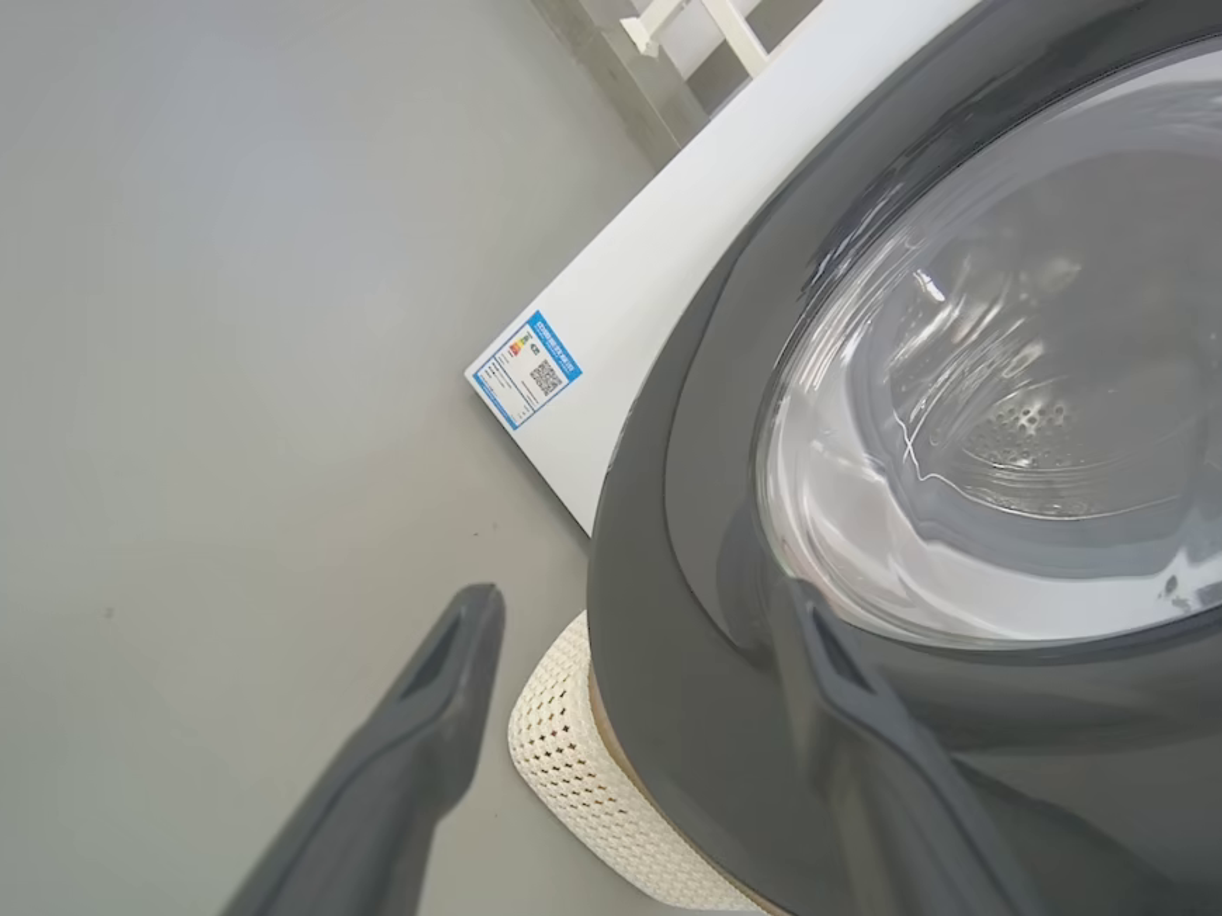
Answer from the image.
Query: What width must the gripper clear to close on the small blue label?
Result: roughly 67mm
